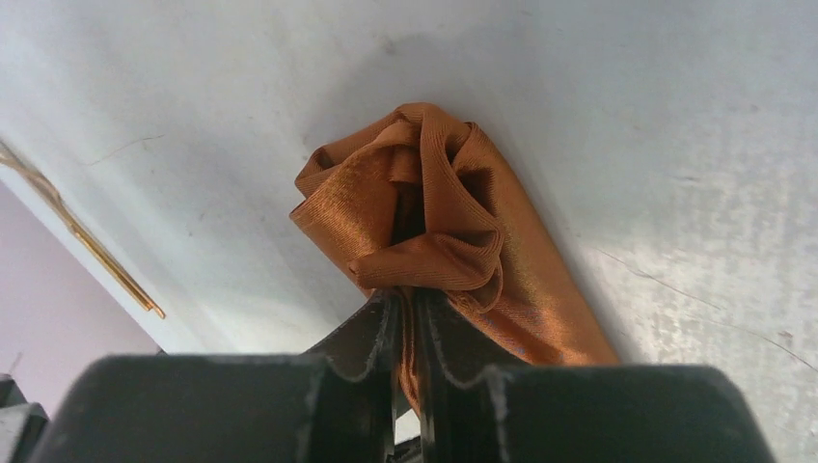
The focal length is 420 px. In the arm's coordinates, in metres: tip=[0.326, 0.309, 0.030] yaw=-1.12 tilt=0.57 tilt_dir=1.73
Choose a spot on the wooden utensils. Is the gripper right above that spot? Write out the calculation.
Wooden utensils: at (82, 236)
Going straight down, the gripper lands at: (430, 251)
Gap right in the picture ~ -0.376 m
Gap up in the picture ~ -0.164 m (measured in the arm's xy plane; from this camera angle, the point appears above the landing spot)
Picture right, in the arm's axes = (cos(yaw), sin(yaw)) = (cos(-1.12), sin(-1.12)) = (0.436, -0.900)
Picture up, in the arm's axes = (-sin(yaw), cos(yaw)) = (0.900, 0.436)
Move = gap right * picture right + gap up * picture up = -0.376 * (0.436, -0.900) + (-0.164) * (0.900, 0.436) = (-0.312, 0.267) m
Goal = tip + move = (0.326, 0.309) + (-0.312, 0.267) = (0.014, 0.576) m
Distance to move = sqrt((-0.312)**2 + 0.267**2) = 0.411 m
Lined up (within 0.02 m)? 0.411 >= 0.02, so no
